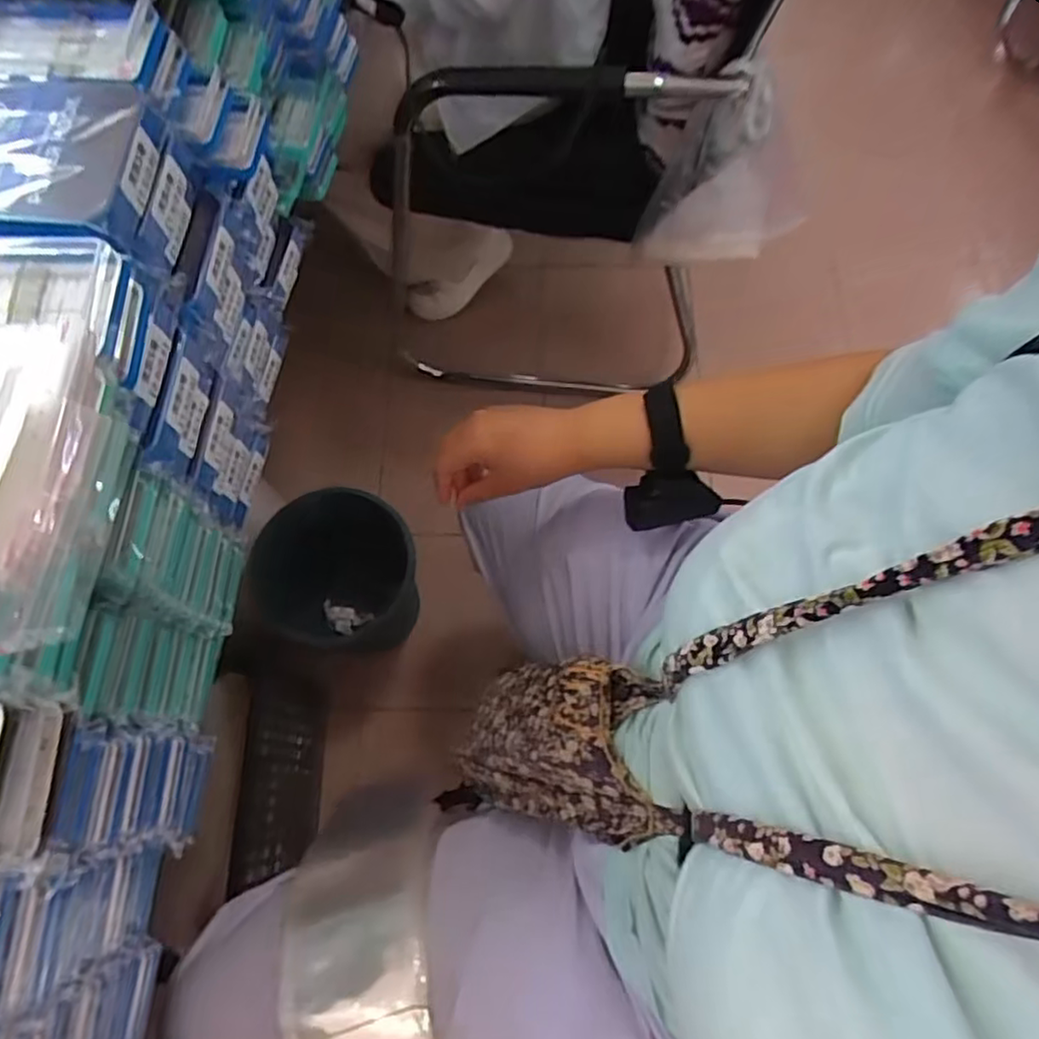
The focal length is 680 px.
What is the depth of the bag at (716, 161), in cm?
77.4
